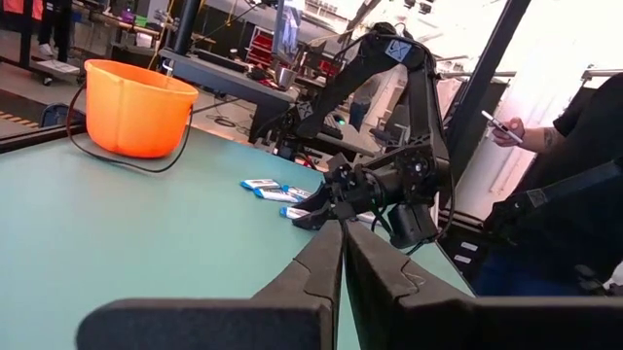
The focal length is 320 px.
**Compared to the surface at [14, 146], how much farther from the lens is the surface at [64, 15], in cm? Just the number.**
380.2

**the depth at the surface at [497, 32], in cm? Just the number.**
71.5

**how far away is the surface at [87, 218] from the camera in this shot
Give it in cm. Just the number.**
37.5

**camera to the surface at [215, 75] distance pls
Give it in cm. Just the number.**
106.8

